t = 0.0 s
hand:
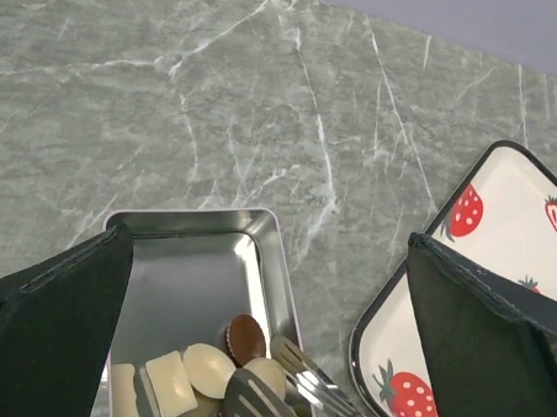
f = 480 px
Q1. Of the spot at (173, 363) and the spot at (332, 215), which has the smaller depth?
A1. The spot at (173, 363)

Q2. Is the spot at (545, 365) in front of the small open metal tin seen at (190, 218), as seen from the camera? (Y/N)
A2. Y

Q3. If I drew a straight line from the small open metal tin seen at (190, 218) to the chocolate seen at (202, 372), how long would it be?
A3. About 0.10 metres

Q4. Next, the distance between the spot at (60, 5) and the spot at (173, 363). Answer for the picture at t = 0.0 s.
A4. About 0.31 metres

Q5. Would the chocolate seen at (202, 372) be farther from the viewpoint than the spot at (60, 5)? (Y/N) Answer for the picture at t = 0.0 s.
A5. N

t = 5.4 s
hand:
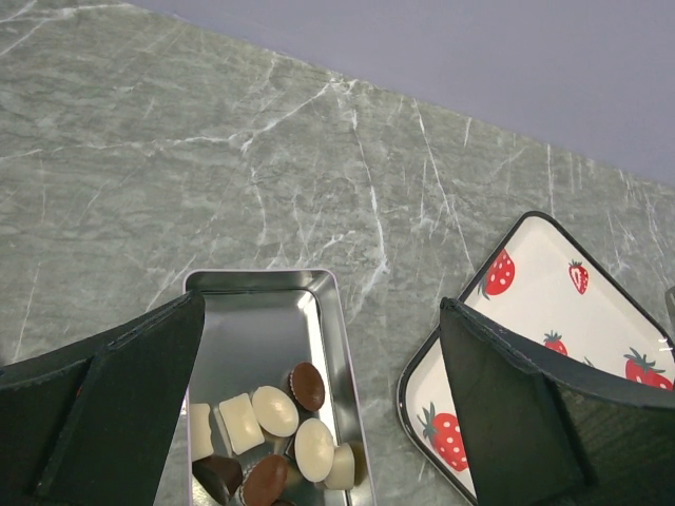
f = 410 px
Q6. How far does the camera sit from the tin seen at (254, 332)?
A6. About 0.33 metres

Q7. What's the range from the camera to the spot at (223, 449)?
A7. About 0.28 metres

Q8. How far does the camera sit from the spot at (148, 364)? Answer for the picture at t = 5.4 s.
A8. About 0.11 metres

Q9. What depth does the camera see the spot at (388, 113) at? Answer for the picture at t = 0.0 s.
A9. About 0.50 metres

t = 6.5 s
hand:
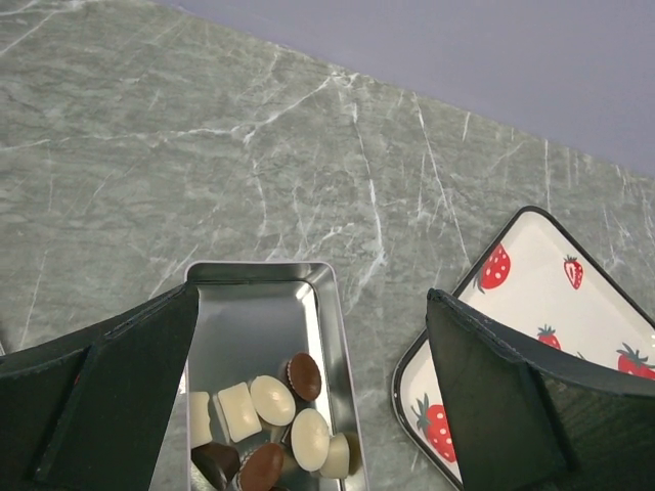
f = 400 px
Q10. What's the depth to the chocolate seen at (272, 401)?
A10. About 0.29 metres

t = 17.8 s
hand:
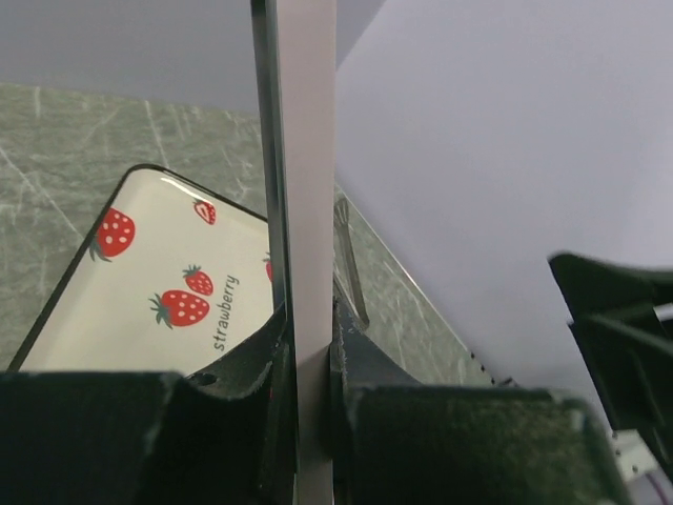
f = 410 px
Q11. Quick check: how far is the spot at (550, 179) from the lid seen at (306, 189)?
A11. About 0.72 metres

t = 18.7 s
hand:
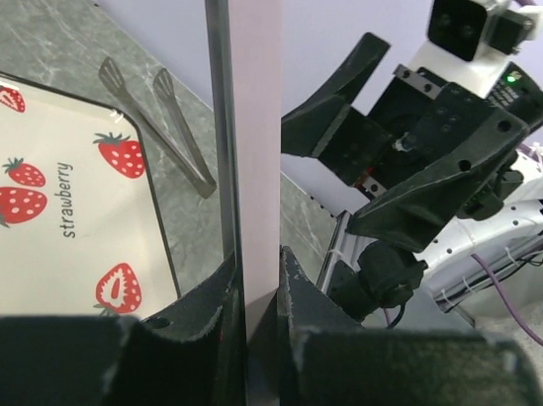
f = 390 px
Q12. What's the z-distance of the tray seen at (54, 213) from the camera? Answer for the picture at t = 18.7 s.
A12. About 0.41 metres

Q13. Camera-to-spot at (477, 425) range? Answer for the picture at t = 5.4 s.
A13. About 0.11 metres

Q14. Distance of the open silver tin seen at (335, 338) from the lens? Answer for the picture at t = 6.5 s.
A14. About 0.32 metres

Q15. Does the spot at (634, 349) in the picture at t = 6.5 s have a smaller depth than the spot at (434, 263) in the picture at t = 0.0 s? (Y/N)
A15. N

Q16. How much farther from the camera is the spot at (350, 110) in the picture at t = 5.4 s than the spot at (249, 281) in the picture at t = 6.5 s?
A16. 0.16 metres

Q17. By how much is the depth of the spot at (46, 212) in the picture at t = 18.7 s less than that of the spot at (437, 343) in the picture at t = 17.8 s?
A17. 0.31 metres

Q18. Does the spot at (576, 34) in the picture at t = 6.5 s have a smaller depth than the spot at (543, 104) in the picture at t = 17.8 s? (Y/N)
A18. Y

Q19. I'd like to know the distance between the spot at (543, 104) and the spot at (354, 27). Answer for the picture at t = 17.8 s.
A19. About 0.39 metres

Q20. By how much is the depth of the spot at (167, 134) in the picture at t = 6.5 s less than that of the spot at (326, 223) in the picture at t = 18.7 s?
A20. 0.41 metres

